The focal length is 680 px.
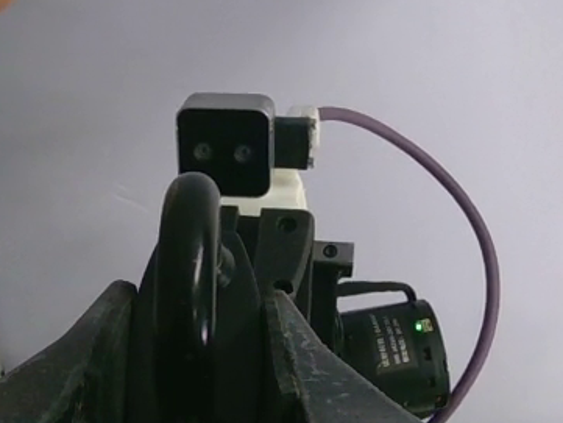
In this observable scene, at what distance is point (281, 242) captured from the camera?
0.26 metres

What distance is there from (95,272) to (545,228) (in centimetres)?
55.9

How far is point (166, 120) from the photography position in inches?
31.45

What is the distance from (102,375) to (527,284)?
2.765 feet

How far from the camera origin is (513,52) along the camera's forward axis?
2.631ft

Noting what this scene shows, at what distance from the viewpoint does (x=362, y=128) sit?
810mm

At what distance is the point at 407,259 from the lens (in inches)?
33.24

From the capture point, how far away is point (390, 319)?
0.34 m

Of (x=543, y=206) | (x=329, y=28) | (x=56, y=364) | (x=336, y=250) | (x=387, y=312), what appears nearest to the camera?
(x=56, y=364)

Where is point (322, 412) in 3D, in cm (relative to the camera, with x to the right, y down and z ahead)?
(0.5, 2.4, 8.0)

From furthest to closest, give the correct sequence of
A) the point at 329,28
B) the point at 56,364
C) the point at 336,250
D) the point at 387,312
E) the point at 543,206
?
1. the point at 543,206
2. the point at 329,28
3. the point at 387,312
4. the point at 336,250
5. the point at 56,364

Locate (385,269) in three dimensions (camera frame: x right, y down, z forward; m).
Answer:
(0.128, 0.072, 0.846)

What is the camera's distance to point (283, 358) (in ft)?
0.33

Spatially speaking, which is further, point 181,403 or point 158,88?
point 158,88

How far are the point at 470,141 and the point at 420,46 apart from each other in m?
0.13

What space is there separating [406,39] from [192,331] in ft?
2.42

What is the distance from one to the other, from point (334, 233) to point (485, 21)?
0.30 meters

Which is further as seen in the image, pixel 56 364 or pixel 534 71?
pixel 534 71

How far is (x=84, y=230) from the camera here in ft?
2.69

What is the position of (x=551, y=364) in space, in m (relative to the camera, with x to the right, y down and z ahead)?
(0.346, 0.197, 0.889)

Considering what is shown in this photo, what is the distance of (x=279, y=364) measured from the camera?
0.10 metres

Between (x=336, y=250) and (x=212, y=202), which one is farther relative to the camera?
(x=336, y=250)

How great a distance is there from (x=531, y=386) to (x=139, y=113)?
1.998ft
